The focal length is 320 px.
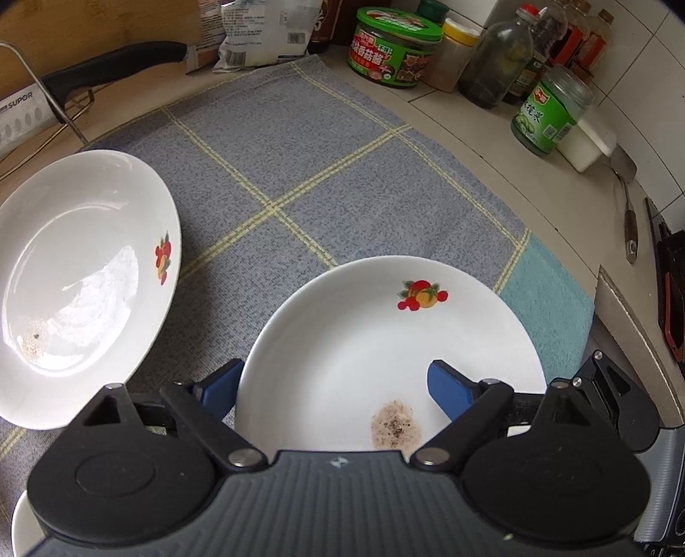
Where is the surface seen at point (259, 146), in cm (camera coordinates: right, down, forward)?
(-6.4, -11.3, 23.2)

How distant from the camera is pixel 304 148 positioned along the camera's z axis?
0.242m

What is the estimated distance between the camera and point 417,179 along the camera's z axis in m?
0.257

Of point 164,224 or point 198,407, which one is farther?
point 164,224

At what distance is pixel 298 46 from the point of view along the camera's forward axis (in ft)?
0.892

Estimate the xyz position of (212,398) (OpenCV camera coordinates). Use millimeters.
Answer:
(-46, 40, 105)

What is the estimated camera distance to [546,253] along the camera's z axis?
0.261 m

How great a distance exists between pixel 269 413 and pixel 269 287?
3.07 inches

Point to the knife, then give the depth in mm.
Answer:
(116, 64), 155 mm

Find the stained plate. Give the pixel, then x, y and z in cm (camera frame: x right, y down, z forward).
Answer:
[385, 343], at (2.7, 3.2, 18.0)

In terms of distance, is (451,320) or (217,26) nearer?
(451,320)

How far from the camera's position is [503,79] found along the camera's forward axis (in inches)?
12.41

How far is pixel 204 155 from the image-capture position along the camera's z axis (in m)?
0.218

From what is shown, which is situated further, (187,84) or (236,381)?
(187,84)

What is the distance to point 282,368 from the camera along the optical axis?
145 millimetres

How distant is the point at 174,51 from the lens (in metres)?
0.187

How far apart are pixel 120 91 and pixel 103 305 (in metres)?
0.258

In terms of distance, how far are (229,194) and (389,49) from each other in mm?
243
